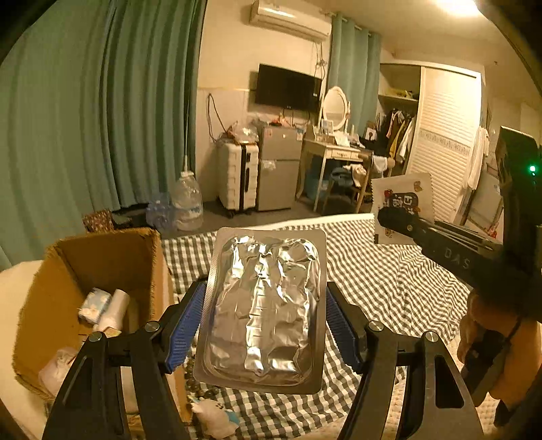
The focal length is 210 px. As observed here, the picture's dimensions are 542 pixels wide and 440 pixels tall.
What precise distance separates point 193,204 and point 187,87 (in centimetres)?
108.9

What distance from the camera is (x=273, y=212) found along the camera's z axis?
1.97m

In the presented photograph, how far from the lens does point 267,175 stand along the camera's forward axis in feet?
5.73

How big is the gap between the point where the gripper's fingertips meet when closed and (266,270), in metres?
0.02

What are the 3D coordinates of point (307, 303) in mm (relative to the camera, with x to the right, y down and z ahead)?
(24, 38, 105)

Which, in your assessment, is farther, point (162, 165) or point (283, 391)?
point (162, 165)

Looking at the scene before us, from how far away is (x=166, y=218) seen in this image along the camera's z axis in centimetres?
148.5

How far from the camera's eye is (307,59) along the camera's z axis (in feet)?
5.24

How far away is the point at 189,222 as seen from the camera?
154.6cm

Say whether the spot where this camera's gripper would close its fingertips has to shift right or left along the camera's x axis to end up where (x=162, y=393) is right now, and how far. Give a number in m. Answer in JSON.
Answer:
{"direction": "left", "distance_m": 0.031}

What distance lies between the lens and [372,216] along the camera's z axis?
708 mm

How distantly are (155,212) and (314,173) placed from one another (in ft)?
5.08

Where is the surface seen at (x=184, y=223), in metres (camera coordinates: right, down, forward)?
(-0.602, -0.064, 1.539)

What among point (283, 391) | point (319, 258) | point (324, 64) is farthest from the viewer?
point (324, 64)

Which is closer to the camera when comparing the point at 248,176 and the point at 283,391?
the point at 283,391

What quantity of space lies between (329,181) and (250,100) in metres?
1.09

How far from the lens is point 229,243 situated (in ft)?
0.42

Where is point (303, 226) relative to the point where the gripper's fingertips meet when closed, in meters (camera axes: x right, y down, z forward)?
(0.116, -0.051, 0.450)

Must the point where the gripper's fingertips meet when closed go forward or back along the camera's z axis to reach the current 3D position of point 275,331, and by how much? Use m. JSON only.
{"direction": "back", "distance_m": 0.034}

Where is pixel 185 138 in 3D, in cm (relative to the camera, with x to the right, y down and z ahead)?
(-70.6, -86.7, 170.7)

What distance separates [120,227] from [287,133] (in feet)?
5.18

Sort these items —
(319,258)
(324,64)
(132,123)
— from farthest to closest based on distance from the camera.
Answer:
(324,64), (132,123), (319,258)

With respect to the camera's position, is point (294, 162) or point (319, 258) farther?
point (294, 162)

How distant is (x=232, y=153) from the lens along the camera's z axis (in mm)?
1521

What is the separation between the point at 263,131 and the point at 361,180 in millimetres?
911

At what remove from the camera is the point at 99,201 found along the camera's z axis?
4.598ft

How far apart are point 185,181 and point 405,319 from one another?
1491 mm
